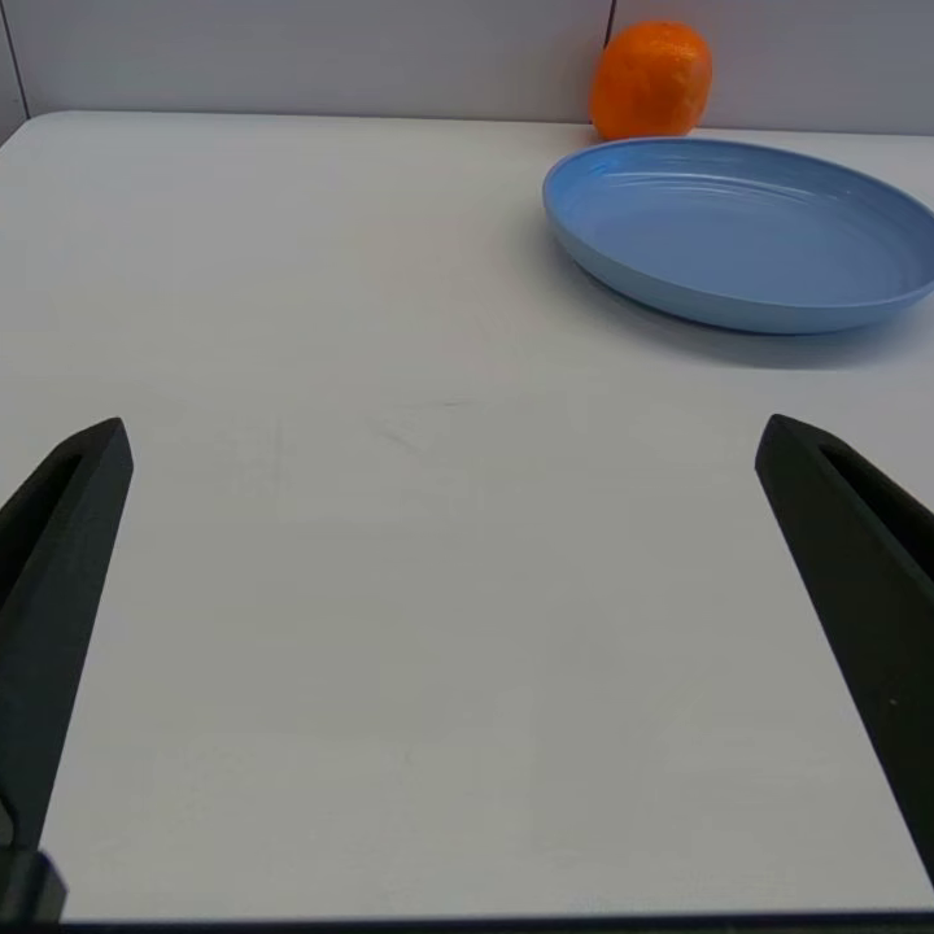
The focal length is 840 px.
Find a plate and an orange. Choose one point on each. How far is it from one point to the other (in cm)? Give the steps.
Plate: at (751, 238), depth ≈ 44.8 cm
Orange: at (654, 75), depth ≈ 50.6 cm
Difference in the image plane ≈ 12.0 cm
Depth difference = 50.6 - 44.8 = 5.8 cm
Total distance = sqrt(difference in the image plane^2 + depth difference^2) = sqrt(12.0^2 + 5.8^2) = 13.3 cm
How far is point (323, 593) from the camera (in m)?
0.26
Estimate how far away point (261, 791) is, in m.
0.21
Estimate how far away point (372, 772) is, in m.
0.21
